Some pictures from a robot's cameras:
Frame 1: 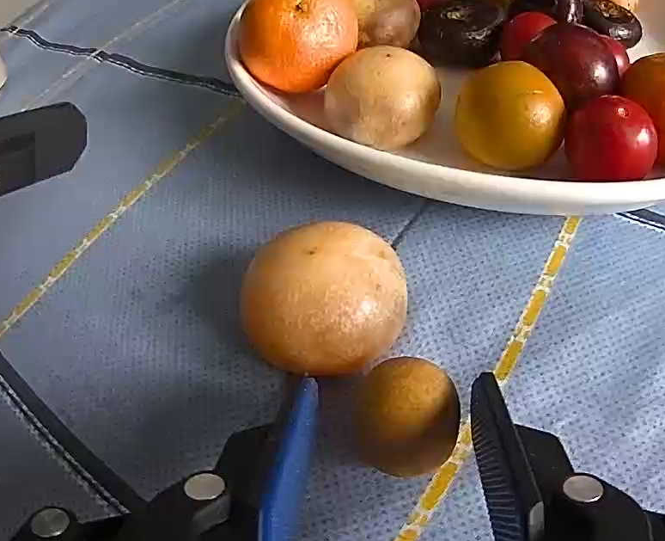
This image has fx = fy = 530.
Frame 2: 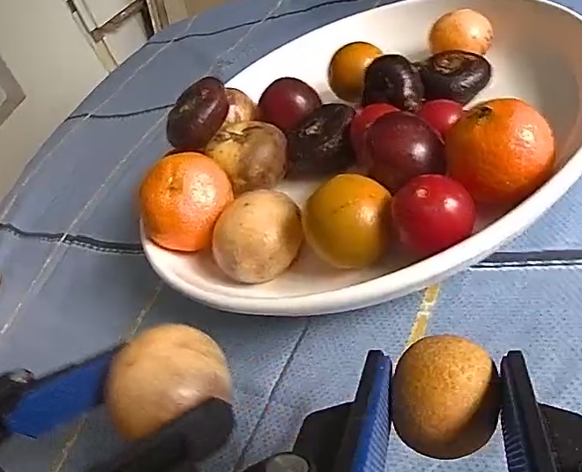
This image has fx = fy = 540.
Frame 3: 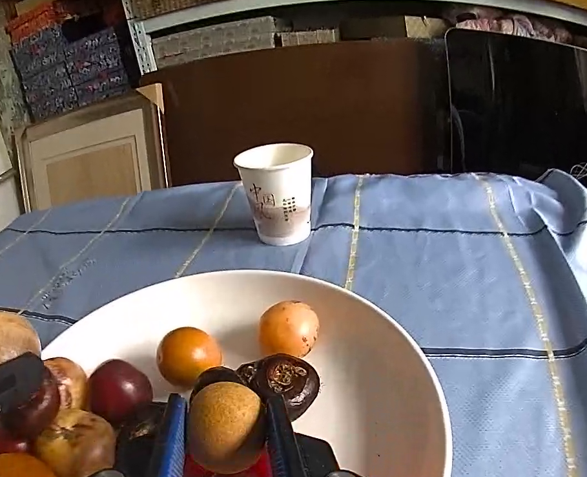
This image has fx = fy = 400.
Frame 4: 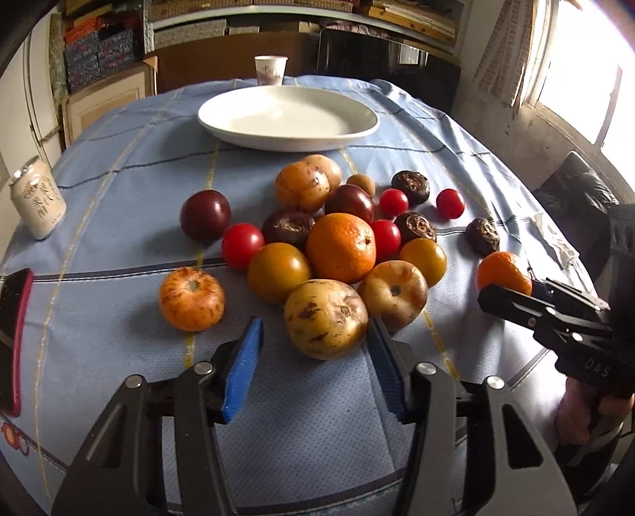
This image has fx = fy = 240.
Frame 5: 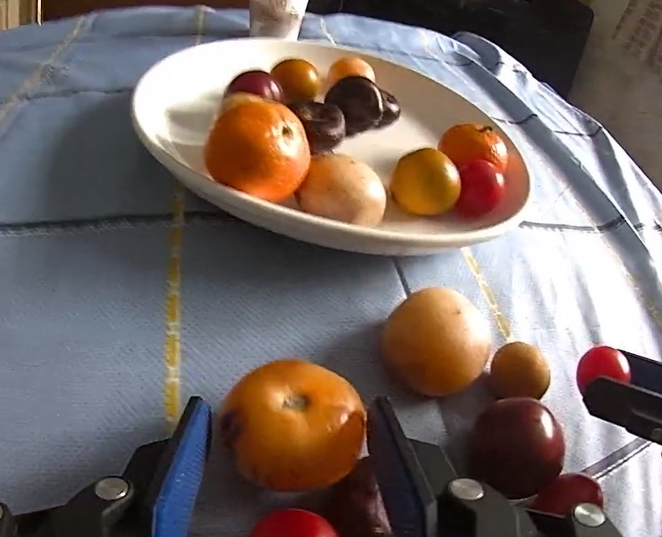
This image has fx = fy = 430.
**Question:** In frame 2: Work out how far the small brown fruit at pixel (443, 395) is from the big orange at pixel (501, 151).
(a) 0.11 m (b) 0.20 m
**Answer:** (a) 0.11 m

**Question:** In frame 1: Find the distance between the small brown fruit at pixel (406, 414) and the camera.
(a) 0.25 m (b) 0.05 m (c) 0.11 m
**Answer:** (c) 0.11 m

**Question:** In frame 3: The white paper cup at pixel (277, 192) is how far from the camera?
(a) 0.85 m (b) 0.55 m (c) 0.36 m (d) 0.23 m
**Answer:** (c) 0.36 m

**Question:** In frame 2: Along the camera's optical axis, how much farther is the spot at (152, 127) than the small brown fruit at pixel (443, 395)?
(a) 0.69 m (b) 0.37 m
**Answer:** (b) 0.37 m

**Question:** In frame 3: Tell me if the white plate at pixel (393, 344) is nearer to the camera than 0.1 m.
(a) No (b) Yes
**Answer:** (a) No

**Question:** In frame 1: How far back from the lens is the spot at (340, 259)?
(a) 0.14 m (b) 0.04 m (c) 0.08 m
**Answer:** (a) 0.14 m

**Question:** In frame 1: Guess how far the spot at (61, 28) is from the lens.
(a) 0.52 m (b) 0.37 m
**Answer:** (b) 0.37 m

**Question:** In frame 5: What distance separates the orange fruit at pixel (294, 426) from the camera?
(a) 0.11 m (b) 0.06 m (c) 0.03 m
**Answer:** (a) 0.11 m

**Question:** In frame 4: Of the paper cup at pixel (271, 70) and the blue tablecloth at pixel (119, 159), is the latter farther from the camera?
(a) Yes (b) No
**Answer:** (b) No

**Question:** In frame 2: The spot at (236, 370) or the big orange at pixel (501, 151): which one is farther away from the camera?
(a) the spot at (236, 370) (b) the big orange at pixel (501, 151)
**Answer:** (a) the spot at (236, 370)

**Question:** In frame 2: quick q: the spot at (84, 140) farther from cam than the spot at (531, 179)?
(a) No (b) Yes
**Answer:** (b) Yes

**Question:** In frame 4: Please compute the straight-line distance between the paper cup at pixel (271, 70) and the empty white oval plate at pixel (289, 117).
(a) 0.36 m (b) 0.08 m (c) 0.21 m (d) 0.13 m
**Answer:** (c) 0.21 m

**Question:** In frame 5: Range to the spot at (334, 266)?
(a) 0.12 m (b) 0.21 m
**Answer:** (b) 0.21 m

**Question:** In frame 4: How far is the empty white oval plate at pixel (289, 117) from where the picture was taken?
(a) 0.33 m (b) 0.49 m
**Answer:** (a) 0.33 m

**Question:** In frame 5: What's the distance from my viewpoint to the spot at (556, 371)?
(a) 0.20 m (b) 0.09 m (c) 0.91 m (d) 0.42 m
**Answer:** (a) 0.20 m

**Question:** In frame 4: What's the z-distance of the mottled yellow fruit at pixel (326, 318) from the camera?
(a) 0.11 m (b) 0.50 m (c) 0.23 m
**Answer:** (a) 0.11 m

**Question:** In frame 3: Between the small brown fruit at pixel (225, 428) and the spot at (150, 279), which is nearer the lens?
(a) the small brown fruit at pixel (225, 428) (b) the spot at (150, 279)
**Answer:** (a) the small brown fruit at pixel (225, 428)

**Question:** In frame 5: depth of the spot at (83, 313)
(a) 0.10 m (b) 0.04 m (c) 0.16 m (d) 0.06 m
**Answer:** (c) 0.16 m

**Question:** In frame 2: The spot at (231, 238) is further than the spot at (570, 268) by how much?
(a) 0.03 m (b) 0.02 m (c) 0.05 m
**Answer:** (c) 0.05 m

